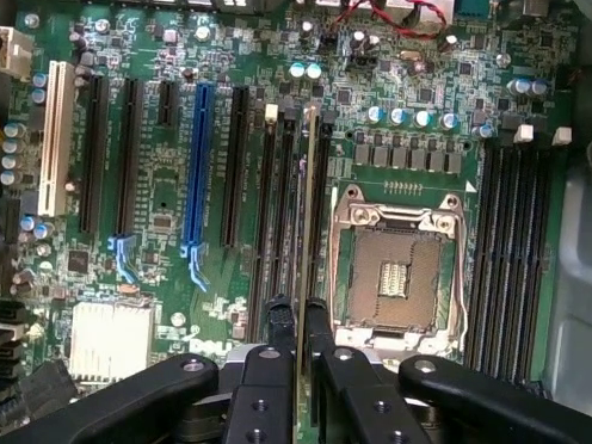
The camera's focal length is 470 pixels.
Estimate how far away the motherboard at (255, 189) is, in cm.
27.0
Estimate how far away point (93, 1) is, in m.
0.270
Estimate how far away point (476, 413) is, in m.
0.090
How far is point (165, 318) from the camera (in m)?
0.273
